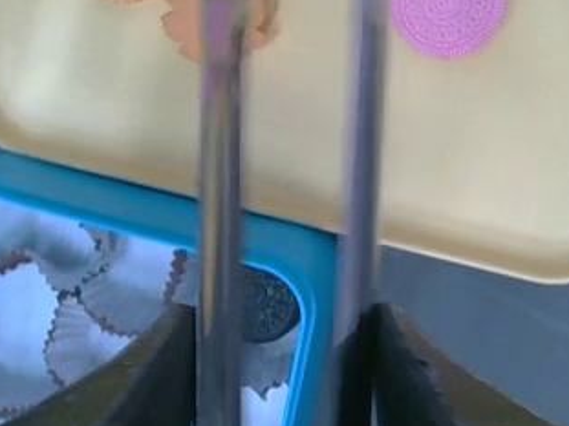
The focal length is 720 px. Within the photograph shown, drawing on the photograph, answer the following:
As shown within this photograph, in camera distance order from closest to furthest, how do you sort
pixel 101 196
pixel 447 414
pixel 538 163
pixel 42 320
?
pixel 447 414, pixel 538 163, pixel 101 196, pixel 42 320

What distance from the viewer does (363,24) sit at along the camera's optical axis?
0.291m

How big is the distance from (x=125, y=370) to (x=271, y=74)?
0.220 metres

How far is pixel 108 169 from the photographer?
332 millimetres

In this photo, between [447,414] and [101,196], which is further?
[101,196]

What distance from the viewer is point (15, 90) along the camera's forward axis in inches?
13.51

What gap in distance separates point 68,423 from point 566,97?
0.245 metres

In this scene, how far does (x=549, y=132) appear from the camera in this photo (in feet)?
0.924

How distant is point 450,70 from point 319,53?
0.055 meters

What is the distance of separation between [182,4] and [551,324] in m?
0.206

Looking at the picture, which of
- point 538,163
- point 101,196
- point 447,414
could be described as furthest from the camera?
point 101,196

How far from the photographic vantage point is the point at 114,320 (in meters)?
0.334

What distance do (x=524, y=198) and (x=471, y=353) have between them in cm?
7.5

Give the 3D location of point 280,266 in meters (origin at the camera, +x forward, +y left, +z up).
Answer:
(0.272, 0.001, -0.020)

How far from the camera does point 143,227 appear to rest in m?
0.284

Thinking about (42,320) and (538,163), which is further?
(42,320)

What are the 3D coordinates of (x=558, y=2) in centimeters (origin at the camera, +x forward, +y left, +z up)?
(26.9, -10.4, 8.0)

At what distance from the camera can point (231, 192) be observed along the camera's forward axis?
0.313m

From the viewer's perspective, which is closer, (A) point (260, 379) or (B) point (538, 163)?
(B) point (538, 163)

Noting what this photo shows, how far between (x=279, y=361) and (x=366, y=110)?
117mm

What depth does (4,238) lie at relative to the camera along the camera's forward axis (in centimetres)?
34.8

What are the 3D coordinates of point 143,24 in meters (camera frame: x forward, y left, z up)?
(0.317, 0.062, 0.083)

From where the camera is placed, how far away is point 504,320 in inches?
12.15
